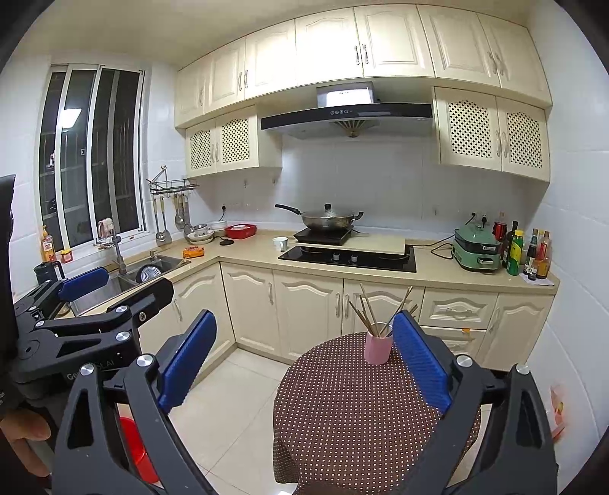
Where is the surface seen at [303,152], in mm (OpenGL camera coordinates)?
(-2, 698, -1610)

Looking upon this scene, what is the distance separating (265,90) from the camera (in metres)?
1.14

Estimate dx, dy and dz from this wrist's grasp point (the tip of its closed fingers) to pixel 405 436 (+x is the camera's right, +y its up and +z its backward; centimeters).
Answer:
(22.9, -38.7, -23.5)

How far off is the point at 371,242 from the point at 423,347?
125.1 cm

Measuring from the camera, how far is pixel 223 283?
4.861 ft

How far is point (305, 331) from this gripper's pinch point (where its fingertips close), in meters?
1.27

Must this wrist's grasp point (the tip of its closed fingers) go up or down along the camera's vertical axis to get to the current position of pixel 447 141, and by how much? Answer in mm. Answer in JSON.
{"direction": "up", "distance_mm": 583}

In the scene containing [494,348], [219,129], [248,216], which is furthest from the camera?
[248,216]

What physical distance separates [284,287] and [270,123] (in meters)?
0.90

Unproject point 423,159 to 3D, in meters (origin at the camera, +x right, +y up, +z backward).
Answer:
(0.767, 0.572, -1.298)

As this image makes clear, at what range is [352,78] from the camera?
0.95 meters

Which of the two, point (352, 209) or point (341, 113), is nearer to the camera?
point (341, 113)

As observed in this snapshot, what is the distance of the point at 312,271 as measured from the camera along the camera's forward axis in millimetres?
1179

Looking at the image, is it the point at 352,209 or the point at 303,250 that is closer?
the point at 303,250

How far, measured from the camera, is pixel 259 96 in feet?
3.89

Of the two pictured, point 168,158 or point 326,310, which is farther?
point 168,158

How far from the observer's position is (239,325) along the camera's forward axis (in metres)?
1.55

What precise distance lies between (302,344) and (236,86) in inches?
66.49

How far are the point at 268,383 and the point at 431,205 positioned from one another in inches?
61.82

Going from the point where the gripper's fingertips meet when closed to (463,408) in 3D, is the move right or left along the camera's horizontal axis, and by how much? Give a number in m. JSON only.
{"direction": "right", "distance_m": 0.054}

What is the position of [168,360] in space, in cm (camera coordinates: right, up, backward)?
(-5.8, -4.8, -8.0)

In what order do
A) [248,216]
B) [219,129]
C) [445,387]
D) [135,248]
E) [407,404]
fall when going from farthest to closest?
[248,216] → [219,129] → [135,248] → [407,404] → [445,387]

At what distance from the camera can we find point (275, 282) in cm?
130.3

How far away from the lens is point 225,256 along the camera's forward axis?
1417 millimetres

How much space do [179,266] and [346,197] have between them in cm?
117.0

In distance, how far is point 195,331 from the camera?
0.332 feet

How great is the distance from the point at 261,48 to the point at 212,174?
38.82 inches
